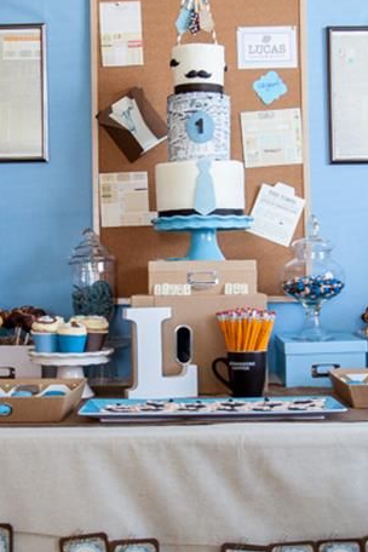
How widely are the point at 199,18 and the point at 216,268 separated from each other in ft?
2.32

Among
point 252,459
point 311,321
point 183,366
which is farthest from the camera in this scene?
point 311,321

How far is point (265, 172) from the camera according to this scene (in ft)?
7.19

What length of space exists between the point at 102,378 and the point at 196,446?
649mm

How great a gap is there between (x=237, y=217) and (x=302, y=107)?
0.47 meters

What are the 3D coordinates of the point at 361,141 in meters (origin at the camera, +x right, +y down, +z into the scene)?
(0.47, -0.36, 2.18)

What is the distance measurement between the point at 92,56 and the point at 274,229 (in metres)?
0.66

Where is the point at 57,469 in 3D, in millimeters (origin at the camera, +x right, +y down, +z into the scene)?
(-216, 330, 1431)

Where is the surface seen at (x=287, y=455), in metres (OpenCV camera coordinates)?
(0.18, 0.31, 1.42)

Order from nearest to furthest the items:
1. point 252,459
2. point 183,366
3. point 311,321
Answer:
point 252,459, point 183,366, point 311,321

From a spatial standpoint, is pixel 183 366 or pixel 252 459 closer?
pixel 252 459

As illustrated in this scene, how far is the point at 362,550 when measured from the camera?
1.42 meters

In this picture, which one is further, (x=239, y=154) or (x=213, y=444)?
(x=239, y=154)

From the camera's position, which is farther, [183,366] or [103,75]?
[103,75]

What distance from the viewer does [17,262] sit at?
7.22 feet

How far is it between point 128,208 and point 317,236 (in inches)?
19.6

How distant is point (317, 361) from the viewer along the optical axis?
1863mm

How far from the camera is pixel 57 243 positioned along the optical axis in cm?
220

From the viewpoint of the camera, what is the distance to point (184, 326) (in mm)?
1723

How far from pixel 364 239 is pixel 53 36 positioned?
98cm

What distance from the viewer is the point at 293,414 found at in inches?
58.5

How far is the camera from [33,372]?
190cm

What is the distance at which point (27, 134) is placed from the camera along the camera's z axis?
2.19 meters
